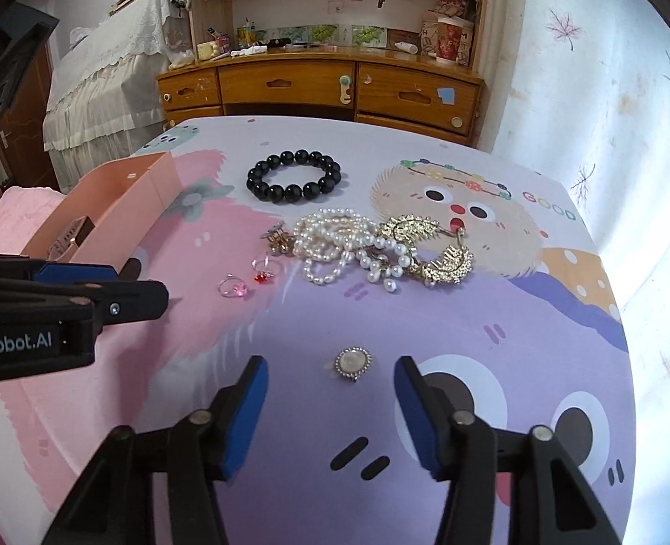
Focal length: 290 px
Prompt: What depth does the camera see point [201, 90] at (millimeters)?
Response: 820 mm

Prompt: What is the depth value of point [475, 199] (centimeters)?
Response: 25.8 cm

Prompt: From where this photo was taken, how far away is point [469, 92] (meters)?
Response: 0.588 m

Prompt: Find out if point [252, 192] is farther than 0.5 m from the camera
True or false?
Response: false

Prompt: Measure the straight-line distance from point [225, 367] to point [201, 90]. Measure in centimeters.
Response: 109.1 cm

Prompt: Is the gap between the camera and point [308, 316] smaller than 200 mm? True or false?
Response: true

